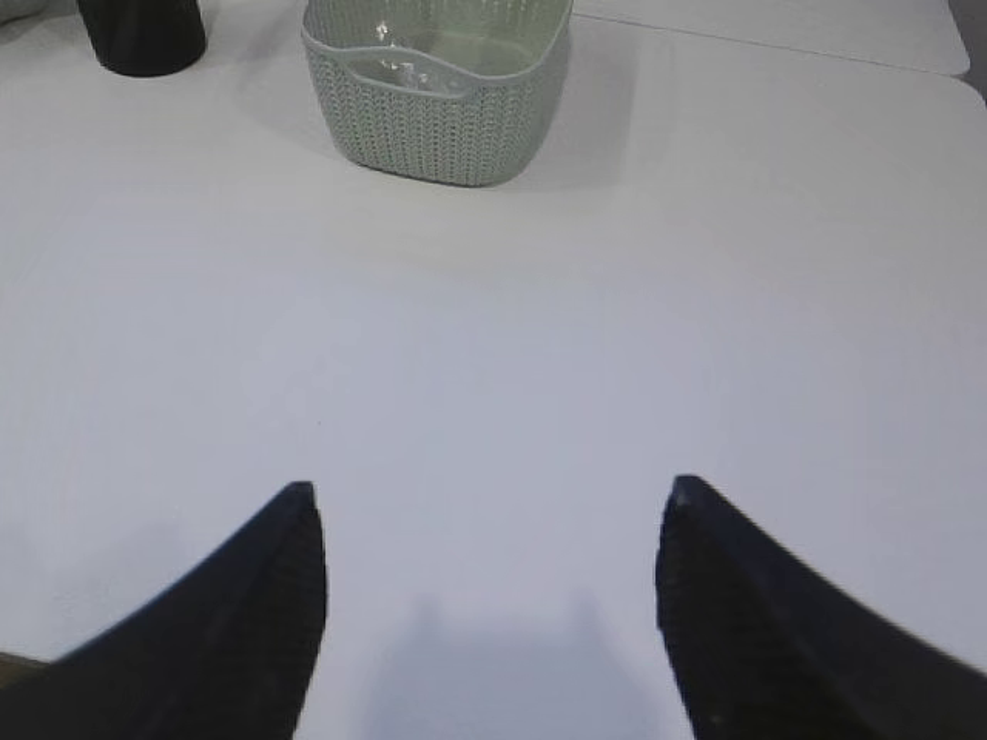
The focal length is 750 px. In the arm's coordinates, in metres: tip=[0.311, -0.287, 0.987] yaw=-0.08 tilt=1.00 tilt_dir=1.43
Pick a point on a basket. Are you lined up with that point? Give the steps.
Basket: at (440, 110)
Where the gripper would land if it went straight down: (430, 705)
Offset right in the picture ≈ -0.005 m
Offset up in the picture ≈ 0.314 m
Picture right, in the arm's axes = (cos(yaw), sin(yaw)) = (cos(-0.08), sin(-0.08)) = (0.997, -0.080)
Picture up, in the arm's axes = (-sin(yaw), cos(yaw)) = (0.080, 0.997)
Move = offset right × picture right + offset up × picture up = -0.005 × (0.997, -0.080) + 0.314 × (0.080, 0.997) = (0.020, 0.313) m
New position = tip + move = (0.311, -0.287) + (0.020, 0.313) = (0.331, 0.026) m
Distance to move = √(0.020² + 0.313²) = 0.314 m
Lined up (within 0.02 m)? 0.314 ≥ 0.02, so no
